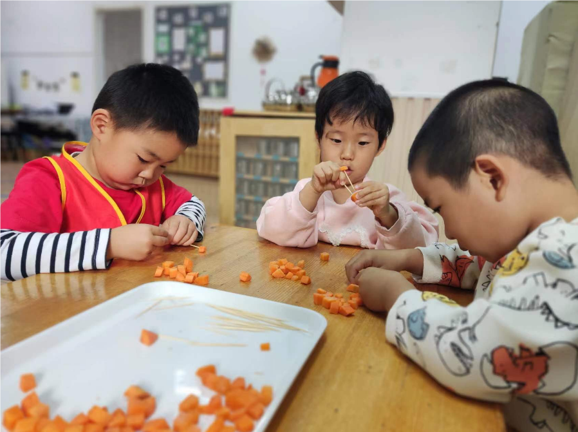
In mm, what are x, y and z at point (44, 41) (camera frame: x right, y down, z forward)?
(-4269, -3049, 7059)

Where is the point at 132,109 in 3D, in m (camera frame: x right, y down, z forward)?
(-0.40, -0.27, 1.02)

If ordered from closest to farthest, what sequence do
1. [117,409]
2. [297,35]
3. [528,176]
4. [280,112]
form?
[117,409]
[528,176]
[280,112]
[297,35]

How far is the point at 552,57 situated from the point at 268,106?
1.74 metres

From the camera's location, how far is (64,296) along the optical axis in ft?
2.36

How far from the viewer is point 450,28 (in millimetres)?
2229

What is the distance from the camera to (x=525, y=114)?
2.03 feet

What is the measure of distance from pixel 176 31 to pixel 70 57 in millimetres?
2292

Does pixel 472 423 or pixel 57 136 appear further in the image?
pixel 57 136

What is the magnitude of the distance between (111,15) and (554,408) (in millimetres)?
9359

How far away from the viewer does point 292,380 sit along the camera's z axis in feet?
1.60

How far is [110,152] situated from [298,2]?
485 centimetres

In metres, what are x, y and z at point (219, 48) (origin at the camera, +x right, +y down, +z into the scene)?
(-0.98, -2.37, 5.73)

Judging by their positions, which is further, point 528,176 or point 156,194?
point 156,194

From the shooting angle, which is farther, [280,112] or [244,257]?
[280,112]

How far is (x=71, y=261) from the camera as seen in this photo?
2.70 feet

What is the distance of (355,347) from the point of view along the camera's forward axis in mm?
608

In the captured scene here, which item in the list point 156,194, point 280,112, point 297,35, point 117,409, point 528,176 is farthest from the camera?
point 297,35

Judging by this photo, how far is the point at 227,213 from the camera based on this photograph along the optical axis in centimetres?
292

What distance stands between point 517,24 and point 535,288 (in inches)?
104

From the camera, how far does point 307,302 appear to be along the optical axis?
0.76 metres

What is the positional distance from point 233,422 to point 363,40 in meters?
2.37

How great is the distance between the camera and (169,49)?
19.8 ft
